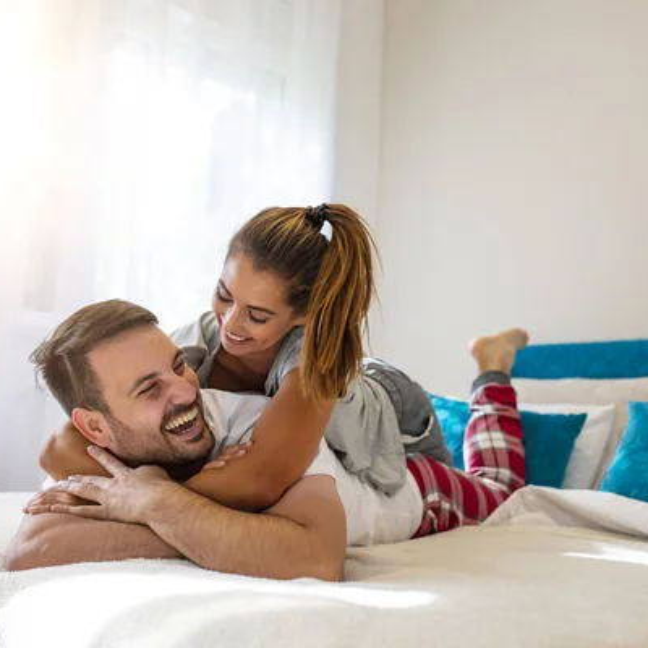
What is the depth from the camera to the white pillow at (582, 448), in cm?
273.4
